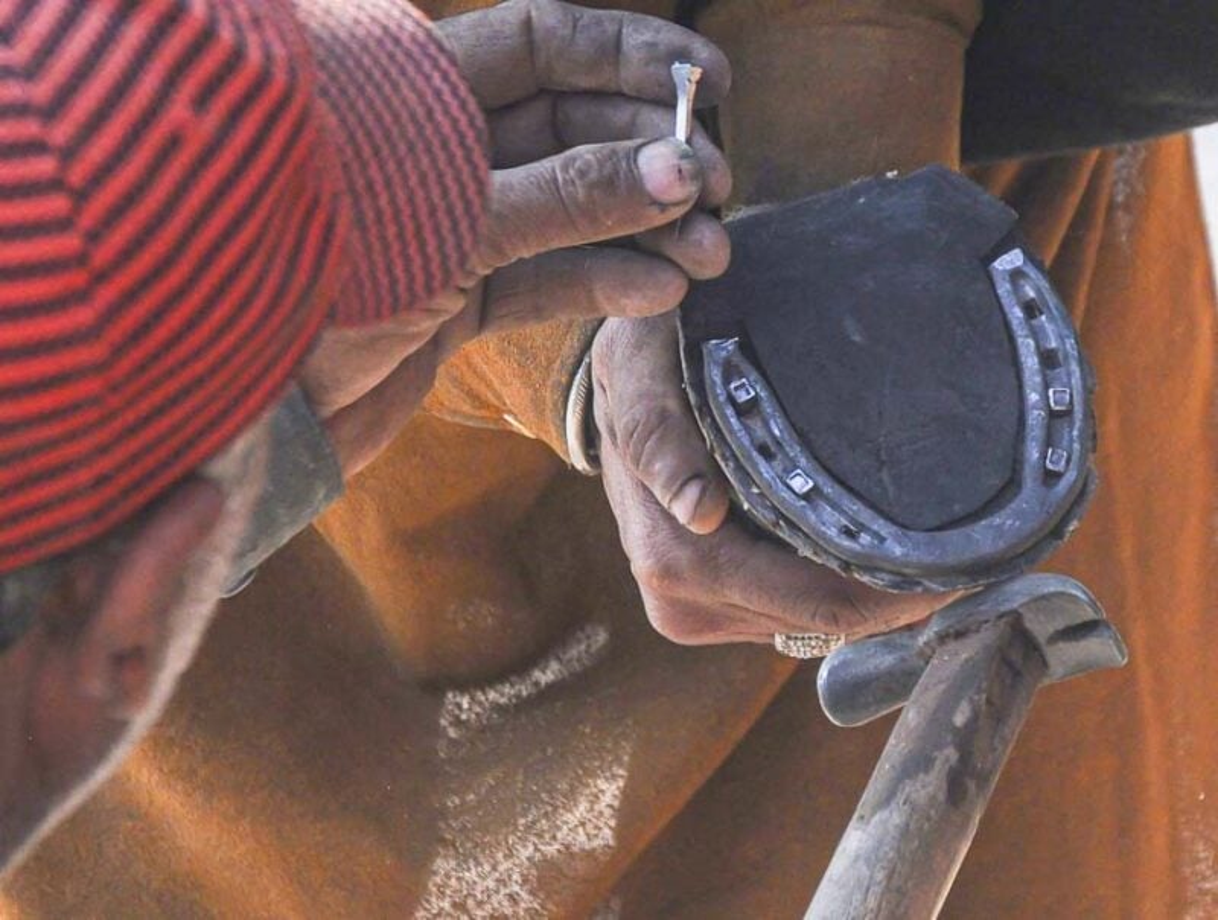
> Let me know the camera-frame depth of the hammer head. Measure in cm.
Roughly 111.4 cm.
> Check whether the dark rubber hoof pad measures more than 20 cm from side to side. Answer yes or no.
No.
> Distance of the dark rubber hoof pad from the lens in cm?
Roughly 100.9 cm.
